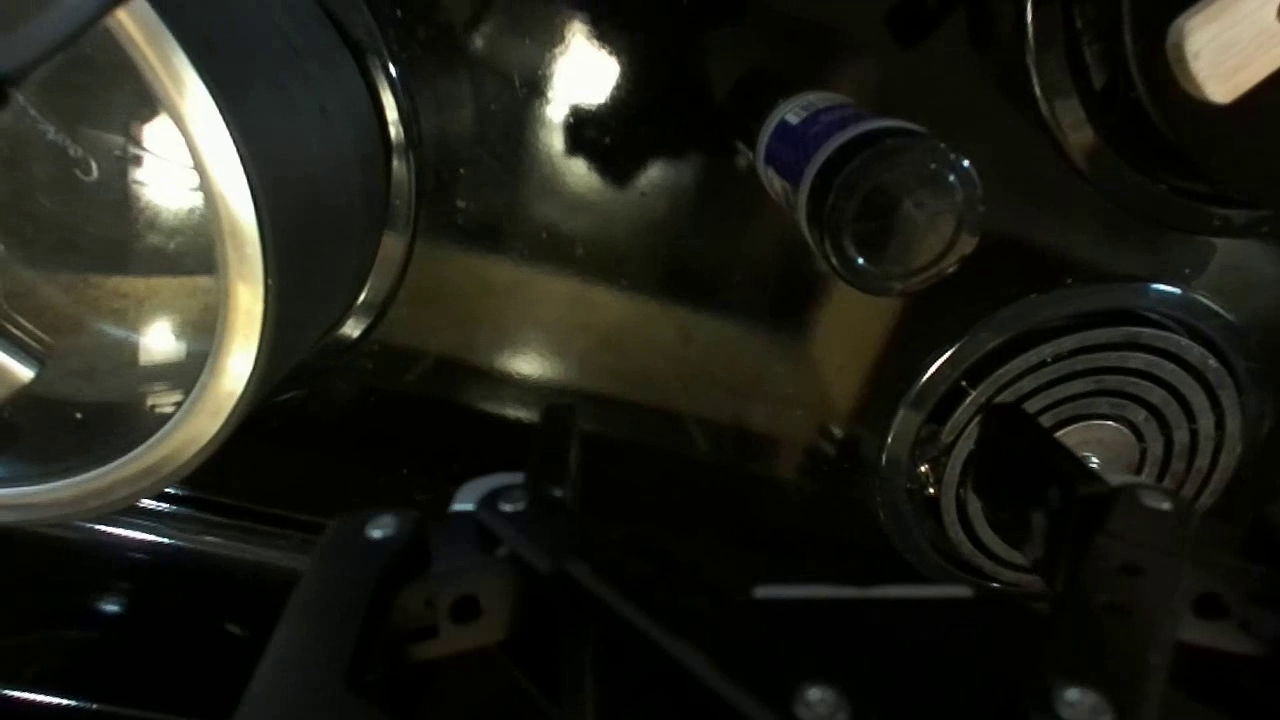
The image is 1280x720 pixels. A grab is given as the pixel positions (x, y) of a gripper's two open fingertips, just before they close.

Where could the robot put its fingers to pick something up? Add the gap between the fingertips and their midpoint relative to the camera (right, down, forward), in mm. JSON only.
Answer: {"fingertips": [[795, 279], [948, 101]], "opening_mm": 66, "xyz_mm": [67, -50, 221]}

